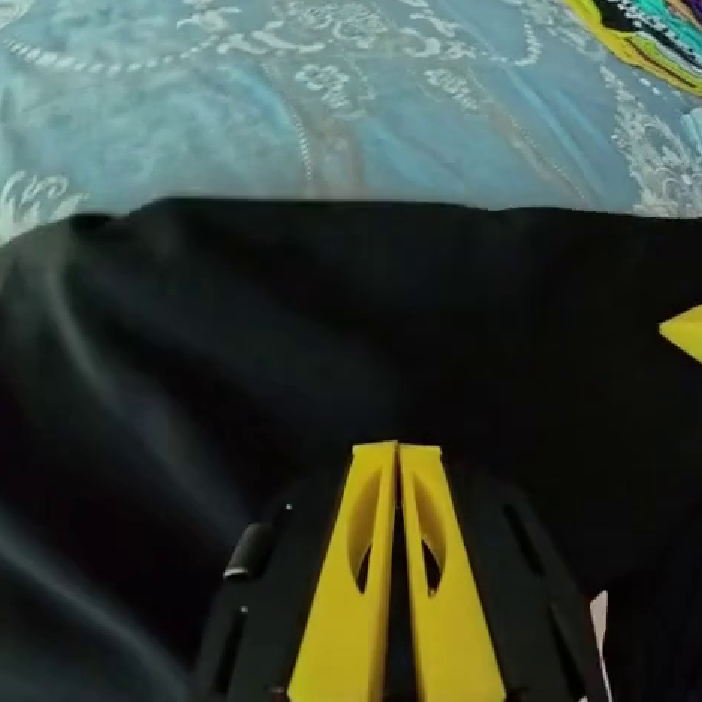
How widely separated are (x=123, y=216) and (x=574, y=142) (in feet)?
1.617

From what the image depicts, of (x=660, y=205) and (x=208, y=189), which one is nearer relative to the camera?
(x=208, y=189)

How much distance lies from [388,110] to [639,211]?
0.337 metres

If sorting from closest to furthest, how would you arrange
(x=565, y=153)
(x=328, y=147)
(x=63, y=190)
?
1. (x=63, y=190)
2. (x=328, y=147)
3. (x=565, y=153)

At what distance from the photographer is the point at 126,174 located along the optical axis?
0.991 feet

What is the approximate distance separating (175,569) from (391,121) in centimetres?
40.2

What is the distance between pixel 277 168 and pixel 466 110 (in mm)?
229

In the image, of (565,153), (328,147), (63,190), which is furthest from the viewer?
(565,153)

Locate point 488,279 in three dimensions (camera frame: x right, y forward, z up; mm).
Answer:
(96, 294, 54)

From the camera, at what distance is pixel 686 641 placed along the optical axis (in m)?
0.246

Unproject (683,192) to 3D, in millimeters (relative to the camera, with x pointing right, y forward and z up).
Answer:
(510, 534, 292)

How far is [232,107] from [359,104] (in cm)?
11.7

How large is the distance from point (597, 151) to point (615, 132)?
104 millimetres

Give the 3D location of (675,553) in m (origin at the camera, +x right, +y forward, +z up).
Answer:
(0.323, 0.302, -0.183)

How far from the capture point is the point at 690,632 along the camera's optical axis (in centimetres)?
25.0

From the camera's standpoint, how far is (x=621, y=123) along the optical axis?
54.0 cm

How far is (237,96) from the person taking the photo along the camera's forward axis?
35.2cm

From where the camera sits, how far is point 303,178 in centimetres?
33.4

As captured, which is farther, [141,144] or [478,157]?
[478,157]

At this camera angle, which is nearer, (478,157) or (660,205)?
(478,157)

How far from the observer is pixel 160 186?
0.304m

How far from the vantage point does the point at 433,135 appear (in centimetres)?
39.0

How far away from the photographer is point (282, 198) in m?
0.323
